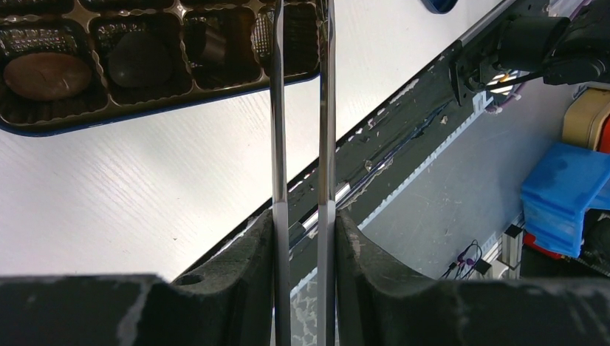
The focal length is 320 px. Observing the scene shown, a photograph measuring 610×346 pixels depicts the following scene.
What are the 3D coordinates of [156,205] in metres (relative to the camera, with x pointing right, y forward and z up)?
(-0.115, 0.247, -0.025)

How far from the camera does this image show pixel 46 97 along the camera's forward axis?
6.62 inches

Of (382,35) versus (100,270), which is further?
(382,35)

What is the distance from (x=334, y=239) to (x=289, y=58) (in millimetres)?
141

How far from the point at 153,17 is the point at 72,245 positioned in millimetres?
168

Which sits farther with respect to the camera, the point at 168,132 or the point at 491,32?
the point at 491,32

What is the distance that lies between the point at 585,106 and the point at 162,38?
0.78 meters

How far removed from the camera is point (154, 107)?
170 mm

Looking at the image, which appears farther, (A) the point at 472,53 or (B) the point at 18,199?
(A) the point at 472,53

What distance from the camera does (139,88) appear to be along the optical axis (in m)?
0.18

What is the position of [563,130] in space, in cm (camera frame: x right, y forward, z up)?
(54.2, 65.4, 8.9)

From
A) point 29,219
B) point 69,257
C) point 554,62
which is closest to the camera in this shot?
point 29,219

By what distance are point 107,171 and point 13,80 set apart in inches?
3.04

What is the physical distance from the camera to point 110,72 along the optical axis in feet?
0.57

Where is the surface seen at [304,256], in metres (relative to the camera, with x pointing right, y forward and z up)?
(0.000, 0.359, -0.094)

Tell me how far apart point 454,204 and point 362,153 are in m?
0.26

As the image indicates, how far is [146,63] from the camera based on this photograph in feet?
0.61

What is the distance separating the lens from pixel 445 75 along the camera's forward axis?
0.38m

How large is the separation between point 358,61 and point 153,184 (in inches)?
8.22

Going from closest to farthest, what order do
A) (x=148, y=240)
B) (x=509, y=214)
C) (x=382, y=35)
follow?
(x=148, y=240), (x=382, y=35), (x=509, y=214)

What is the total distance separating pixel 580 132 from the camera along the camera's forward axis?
2.060 feet

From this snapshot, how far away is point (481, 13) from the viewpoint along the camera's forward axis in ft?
1.23

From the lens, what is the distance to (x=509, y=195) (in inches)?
25.07
